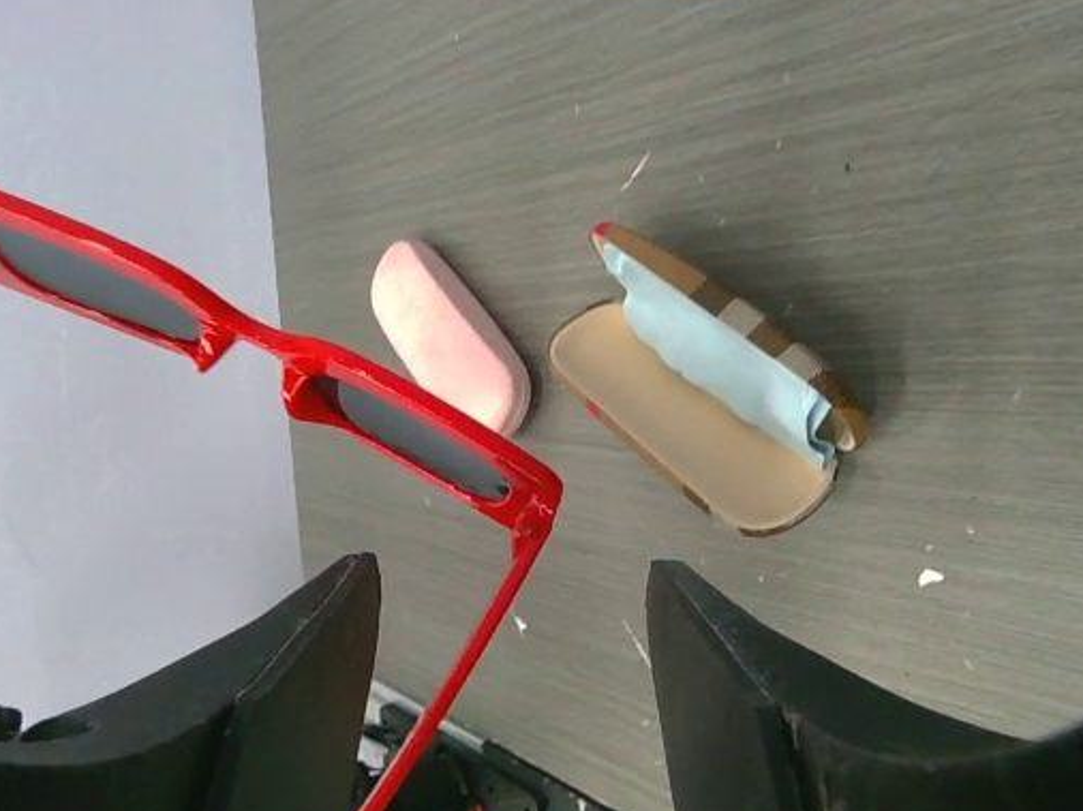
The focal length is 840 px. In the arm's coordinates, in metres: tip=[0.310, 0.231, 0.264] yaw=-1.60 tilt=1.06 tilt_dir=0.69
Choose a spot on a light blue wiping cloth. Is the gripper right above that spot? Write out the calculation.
Light blue wiping cloth: pixel (690, 339)
Where the gripper would land: (1030, 448)
Offset right in the image ≈ -0.143 m
Offset up in the image ≈ 0.039 m
Image right, in the arm's axes = (cos(yaw), sin(yaw)) = (cos(-1.60), sin(-1.60)) = (-0.029, -1.000)
Image up, in the arm's axes = (-sin(yaw), cos(yaw)) = (1.000, -0.029)
Move = offset right · image right + offset up · image up = -0.143 · (-0.029, -1.000) + 0.039 · (1.000, -0.029) = (0.043, 0.142) m
Target = tip + move = (0.310, 0.231) + (0.043, 0.142) = (0.353, 0.373) m
Distance to move = √(0.043² + 0.142²) = 0.148 m
Lined up (within 0.02 m)? 0.148 ≥ 0.02, so no
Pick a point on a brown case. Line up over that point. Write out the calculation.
Brown case: pixel (733, 471)
Where the gripper would land: (1030, 448)
Offset right in the image ≈ -0.108 m
Offset up in the image ≈ -0.018 m
Image right, in the arm's axes = (cos(yaw), sin(yaw)) = (cos(-1.60), sin(-1.60)) = (-0.029, -1.000)
Image up, in the arm's axes = (-sin(yaw), cos(yaw)) = (1.000, -0.029)
Move = offset right · image right + offset up · image up = -0.108 · (-0.029, -1.000) + (-0.018) · (1.000, -0.029) = (-0.015, 0.109) m
Target = tip + move = (0.310, 0.231) + (-0.015, 0.109) = (0.295, 0.340) m
Distance to move = √((-0.015)² + 0.109²) = 0.110 m
Lined up before moving (within 0.02 m)? 0.110 ≥ 0.02, so no
